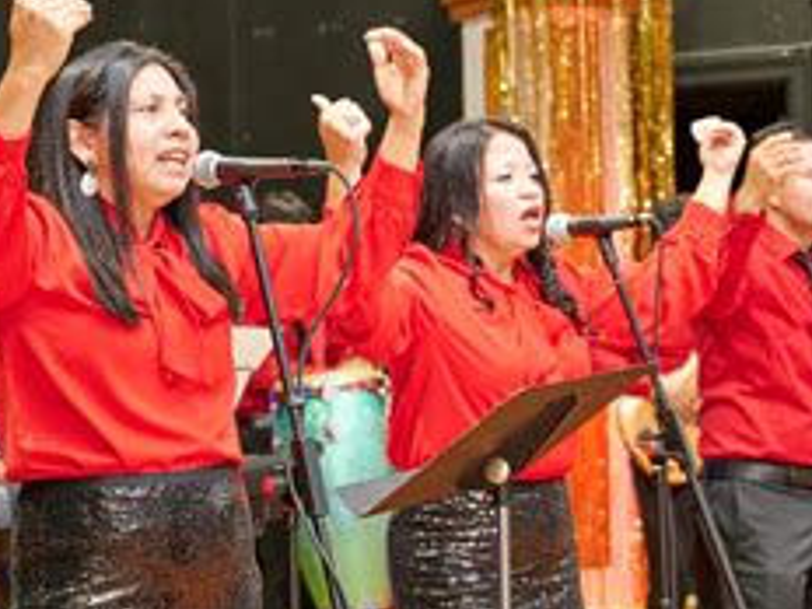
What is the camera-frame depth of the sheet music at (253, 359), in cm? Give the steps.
Opposite edges: (235, 326), (239, 404)
True size parallel to the image plane ≈ 24.4 cm
Apparent size = √((239 − 235)² + (404 − 326)²) = 78 px
Focal length ≈ 2210 px
Distance = focal length × true size / apparent size = 2210 × 24.4 / 78 = 691.3 cm
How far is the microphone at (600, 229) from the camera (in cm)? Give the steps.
Opposite edges: (545, 228), (653, 227)
True size parallel to the image plane ≈ 20.8 cm
Apparent size = √((653 − 545)² + (228 − 227)²) = 108 px
Distance = focal length × true size / apparent size = 2210 × 20.8 / 108 = 425.6 cm
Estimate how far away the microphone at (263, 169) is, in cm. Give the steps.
Opposite edges: (193, 170), (333, 170)
True size parallel to the image plane ≈ 21.6 cm
Apparent size = 333 − 193 = 140 px
Distance = focal length × true size / apparent size = 2210 × 21.6 / 140 = 341.0 cm
